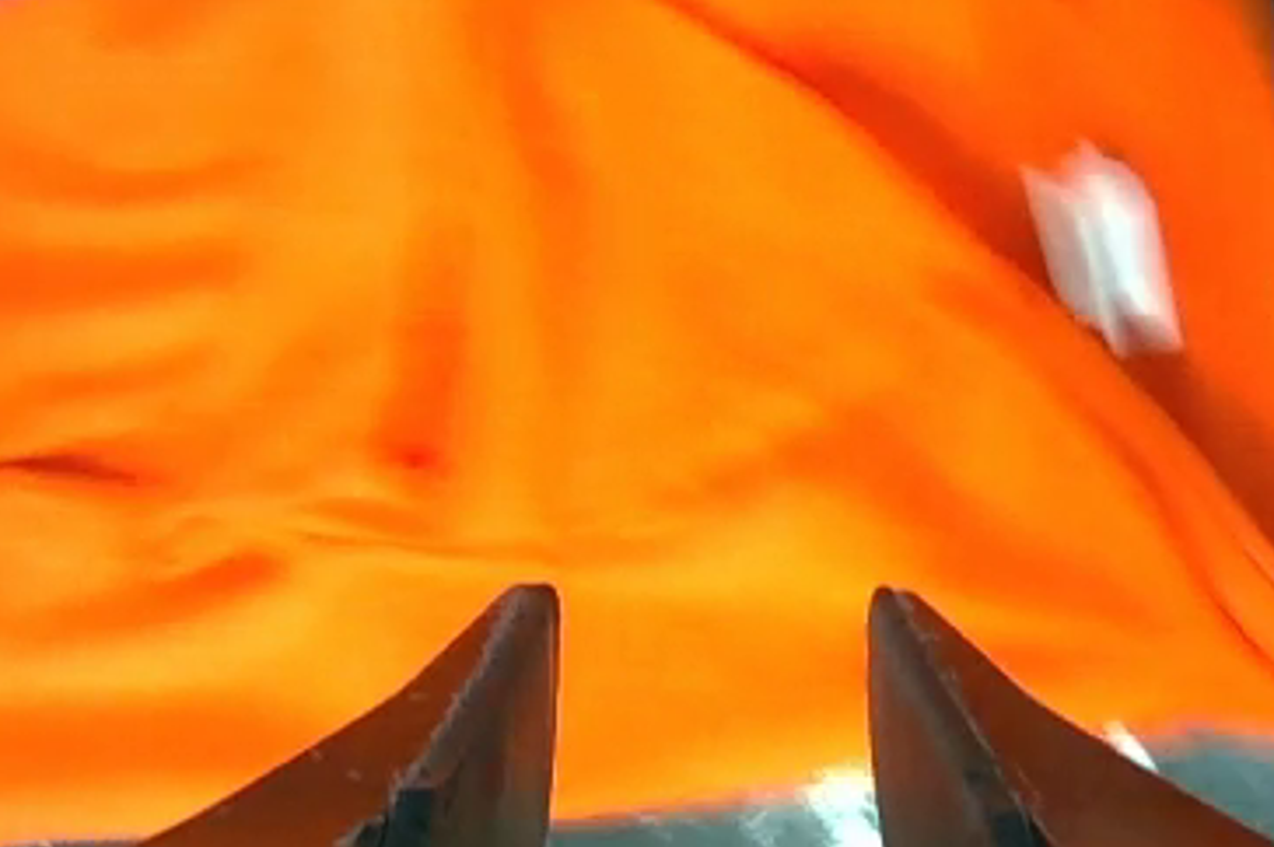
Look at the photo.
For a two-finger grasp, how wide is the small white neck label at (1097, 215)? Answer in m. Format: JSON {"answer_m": 0.02}
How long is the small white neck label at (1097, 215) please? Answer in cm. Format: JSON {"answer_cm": 4}
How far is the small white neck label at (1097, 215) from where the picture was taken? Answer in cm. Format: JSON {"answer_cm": 23}
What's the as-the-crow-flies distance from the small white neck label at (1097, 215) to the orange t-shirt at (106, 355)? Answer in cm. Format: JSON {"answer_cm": 22}
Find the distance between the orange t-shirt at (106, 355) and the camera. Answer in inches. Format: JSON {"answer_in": 12}
